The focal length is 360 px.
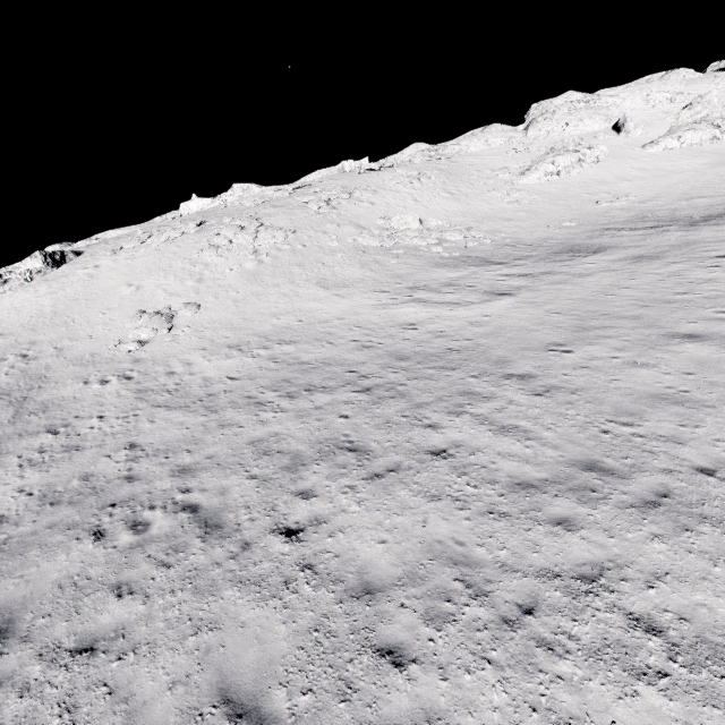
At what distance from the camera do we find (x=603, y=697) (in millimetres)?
4980

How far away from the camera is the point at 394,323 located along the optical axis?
59.9ft

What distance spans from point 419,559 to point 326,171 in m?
54.2

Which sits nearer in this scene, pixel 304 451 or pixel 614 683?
pixel 614 683

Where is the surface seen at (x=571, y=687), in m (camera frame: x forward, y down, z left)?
(5.11, 4.57, -2.95)

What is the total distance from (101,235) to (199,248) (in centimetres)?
2198

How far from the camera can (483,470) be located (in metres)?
8.94

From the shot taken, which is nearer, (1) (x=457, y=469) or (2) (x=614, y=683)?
(2) (x=614, y=683)

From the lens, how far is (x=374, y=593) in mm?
6668

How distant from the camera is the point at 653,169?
38.6 m

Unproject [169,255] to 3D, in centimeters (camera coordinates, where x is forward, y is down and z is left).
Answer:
(3109, -918, 1657)

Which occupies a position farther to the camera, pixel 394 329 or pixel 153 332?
pixel 153 332

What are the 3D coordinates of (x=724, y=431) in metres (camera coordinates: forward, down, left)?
(8.93, 1.69, -8.92)

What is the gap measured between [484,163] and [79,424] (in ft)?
164

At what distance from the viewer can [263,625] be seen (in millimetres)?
6434

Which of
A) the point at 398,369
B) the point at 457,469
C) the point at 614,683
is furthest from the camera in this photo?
the point at 398,369

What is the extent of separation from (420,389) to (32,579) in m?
11.2

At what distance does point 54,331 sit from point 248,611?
25.2m

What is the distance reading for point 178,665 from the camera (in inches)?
239

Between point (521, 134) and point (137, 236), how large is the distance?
55.5 m

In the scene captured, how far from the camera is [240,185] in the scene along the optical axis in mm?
47312

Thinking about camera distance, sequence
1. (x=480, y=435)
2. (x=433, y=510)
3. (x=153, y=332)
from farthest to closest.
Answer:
(x=153, y=332) → (x=480, y=435) → (x=433, y=510)

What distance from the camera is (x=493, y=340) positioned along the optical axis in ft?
48.9
